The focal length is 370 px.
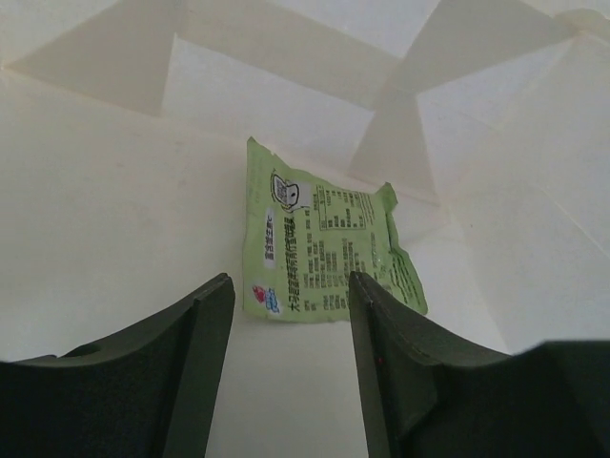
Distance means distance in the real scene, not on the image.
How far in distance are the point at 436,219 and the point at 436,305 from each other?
61 millimetres

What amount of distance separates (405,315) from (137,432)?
0.214 feet

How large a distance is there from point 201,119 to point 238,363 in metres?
0.140

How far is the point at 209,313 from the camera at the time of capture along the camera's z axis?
11.0 cm

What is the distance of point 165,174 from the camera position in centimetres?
19.2

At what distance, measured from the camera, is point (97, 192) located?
17.6cm

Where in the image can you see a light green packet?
[320, 249]

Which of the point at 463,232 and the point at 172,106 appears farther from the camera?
the point at 463,232

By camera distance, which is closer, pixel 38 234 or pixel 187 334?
pixel 187 334

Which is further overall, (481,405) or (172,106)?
(172,106)

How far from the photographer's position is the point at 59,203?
0.167 m

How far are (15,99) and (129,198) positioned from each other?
75 mm

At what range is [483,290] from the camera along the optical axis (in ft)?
0.771

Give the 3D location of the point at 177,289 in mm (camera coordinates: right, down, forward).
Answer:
(-59, 25, 169)

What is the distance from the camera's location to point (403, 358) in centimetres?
7.1

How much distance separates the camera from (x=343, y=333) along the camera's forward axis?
0.619 feet

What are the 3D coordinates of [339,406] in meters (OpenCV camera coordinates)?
(0.014, 0.080, 0.172)

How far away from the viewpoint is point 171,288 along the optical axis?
0.552ft
